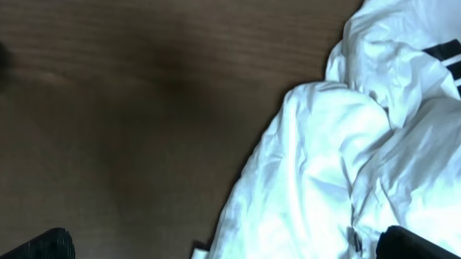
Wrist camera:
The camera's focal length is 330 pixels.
remaining gripper advance to the fabric near (401, 145) (cm) = 18.1
the fabric near (401, 145) left or right of hand = right
